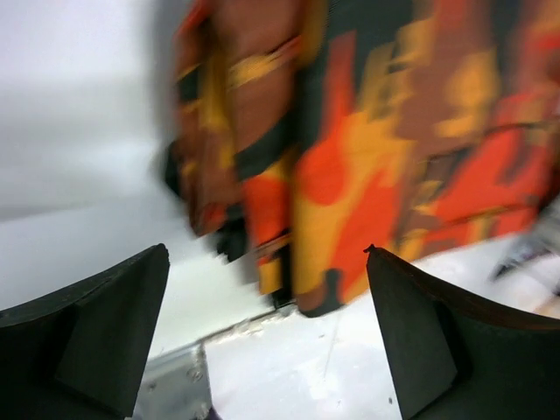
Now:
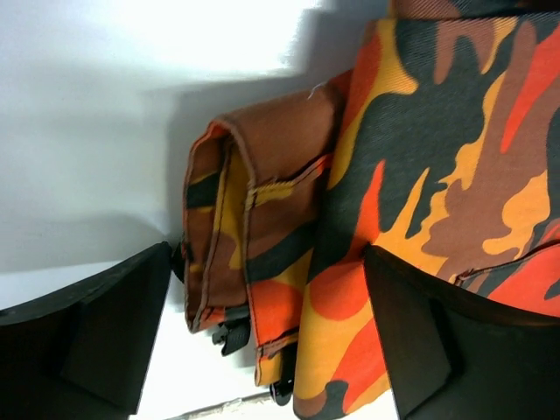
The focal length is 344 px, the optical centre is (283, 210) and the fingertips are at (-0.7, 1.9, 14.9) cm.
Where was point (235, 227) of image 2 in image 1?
[224, 118]
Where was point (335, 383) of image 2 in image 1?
[330, 272]
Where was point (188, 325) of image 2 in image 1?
[194, 230]
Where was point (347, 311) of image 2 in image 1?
[334, 194]
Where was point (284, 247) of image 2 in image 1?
[271, 135]
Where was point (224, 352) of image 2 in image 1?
[226, 261]
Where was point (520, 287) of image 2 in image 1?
[484, 170]
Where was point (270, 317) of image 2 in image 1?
[265, 215]
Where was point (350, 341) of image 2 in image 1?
[338, 228]
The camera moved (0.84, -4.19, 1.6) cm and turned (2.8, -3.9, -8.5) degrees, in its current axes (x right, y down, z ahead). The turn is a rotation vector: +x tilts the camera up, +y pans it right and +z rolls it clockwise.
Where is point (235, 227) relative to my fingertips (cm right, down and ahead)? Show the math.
Match in image 1: (224, 118)
Lens distortion: small
Without the rotation = (224, 118) rotated by (-2.8, 3.9, 8.5) degrees = (261, 131)
Shift in y = 131 - 227 = -96 px
Pixels from centre = 131 - 210 = -79 px
Depth = (focal length * move down - pixels from centre * move ahead) / shift = (344 * (-4.19) - (-79) * 1.6) / (-96) = (-1441.36 - (-126.4)) / (-96) = -1314.96 / (-96) = 13.7 cm
Right of the camera = (x - centre x) * depth / focal length = (235 - 283) * 13.7 / 344 = -1.9 cm
Down from the camera = (y - centre y) * depth / focal length = (227 - 210) * 13.7 / 344 = 0.7 cm
From the fingertips = (right, down, depth) - fingertips = (-1.9, 0.7, 13.7) - (-0.7, 1.9, 14.9) = (-1.2, -1.2, -1.2) cm
Between the fingers? maybe
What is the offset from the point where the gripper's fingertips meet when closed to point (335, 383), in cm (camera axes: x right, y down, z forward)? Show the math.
Match in image 1: (330, 272)
Lens distortion: small
Without the rotation = (330, 272) rotated by (-2.8, 3.9, 8.5) degrees = (343, 298)
Shift in y = 298 - 383 = -85 px
Pixels from centre = 298 - 210 = 88 px
Depth = (focal length * move down - pixels from centre * move ahead) / shift = (344 * (-4.19) - 88 * 1.6) / (-85) = (-1441.36 - 140.8) / (-85) = -1582.16 / (-85) = 18.6 cm
Right of the camera ≈ 2.9 cm
Down from the camera ≈ 9.5 cm
From the fingertips = (right, down, depth) - fingertips = (2.9, 9.5, 18.6) - (-0.7, 1.9, 14.9) = (3.6, 7.6, 3.7) cm
Between the fingers? no
